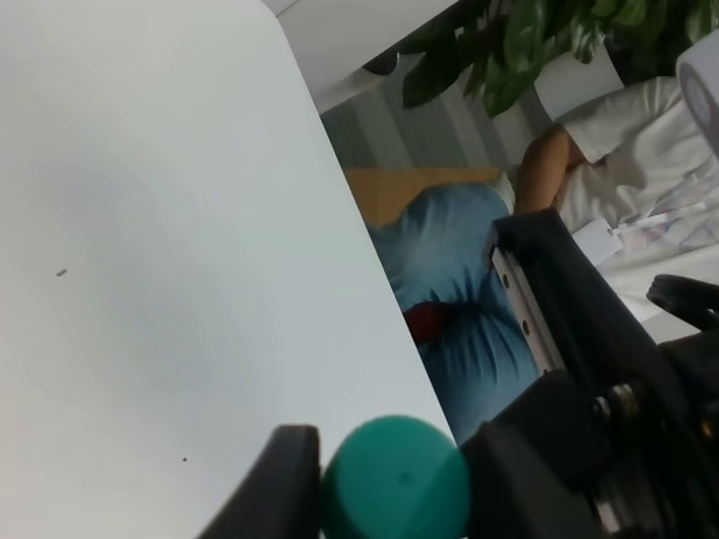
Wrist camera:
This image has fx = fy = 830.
measured depth of the spot at <135, 121> - 49.4 cm
more distant: the spot at <226, 458> or the spot at <334, 252> - the spot at <334, 252>
the spot at <335, 234> depth from viewpoint - 61.0 cm
nearer the camera, the spot at <485, 41> or the spot at <27, 106> - the spot at <27, 106>
spatial distance the spot at <135, 121> to the spot at <485, 41> - 95.6 cm
the spot at <226, 458> ↔ the spot at <335, 234> distance - 21.8 cm
range to the spot at <631, 184> - 119.9 cm
